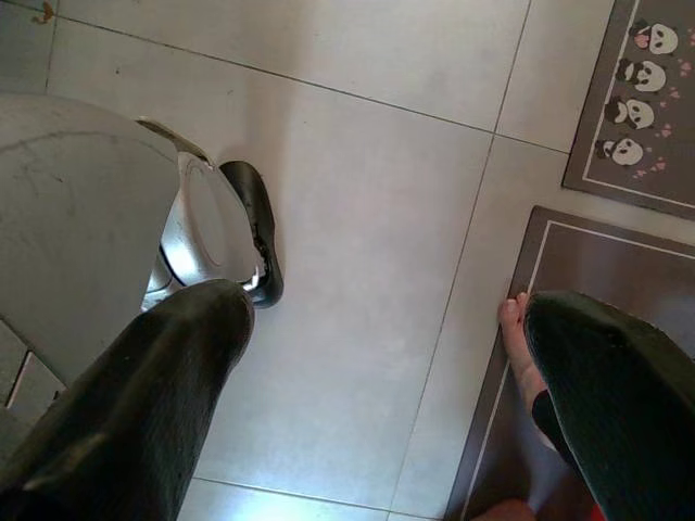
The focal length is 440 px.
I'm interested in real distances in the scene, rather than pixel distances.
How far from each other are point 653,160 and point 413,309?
0.399 m

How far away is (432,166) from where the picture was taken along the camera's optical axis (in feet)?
1.987

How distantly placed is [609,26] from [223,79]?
20.58 inches

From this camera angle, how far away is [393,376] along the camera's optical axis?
0.655 meters

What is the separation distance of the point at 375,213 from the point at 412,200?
55 mm

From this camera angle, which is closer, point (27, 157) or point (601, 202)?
point (27, 157)

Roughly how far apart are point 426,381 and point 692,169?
48.6 cm

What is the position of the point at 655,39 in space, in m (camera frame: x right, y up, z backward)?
(0.416, 0.294, -0.593)

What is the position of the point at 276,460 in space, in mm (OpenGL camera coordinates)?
(-110, -315, -675)

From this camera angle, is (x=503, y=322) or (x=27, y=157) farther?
(x=503, y=322)

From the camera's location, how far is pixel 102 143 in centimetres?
14.1

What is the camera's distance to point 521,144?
61.0 cm

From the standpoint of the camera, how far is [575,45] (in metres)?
0.596

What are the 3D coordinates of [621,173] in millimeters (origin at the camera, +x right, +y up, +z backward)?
(387, 118, -618)

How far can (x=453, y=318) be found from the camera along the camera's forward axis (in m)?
0.644

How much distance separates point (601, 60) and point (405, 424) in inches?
23.28

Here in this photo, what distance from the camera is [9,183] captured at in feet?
0.345

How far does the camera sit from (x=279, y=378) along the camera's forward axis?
2.132ft

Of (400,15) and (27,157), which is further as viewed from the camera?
(400,15)

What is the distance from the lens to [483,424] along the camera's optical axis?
0.676m

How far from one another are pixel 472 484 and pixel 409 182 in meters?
0.486
